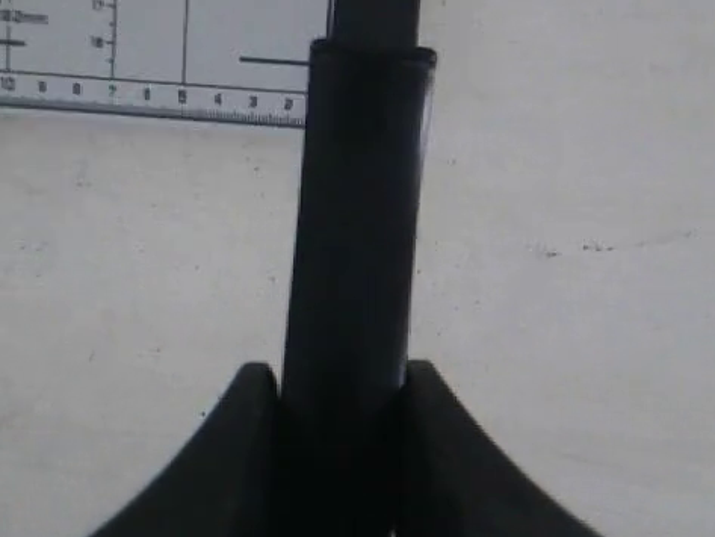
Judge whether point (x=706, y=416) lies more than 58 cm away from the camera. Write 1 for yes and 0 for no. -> 0
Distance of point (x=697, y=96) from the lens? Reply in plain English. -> Seen from the camera, point (x=697, y=96) lies at a depth of 23.5 cm.
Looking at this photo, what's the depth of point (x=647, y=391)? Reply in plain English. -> The depth of point (x=647, y=391) is 25.4 cm.
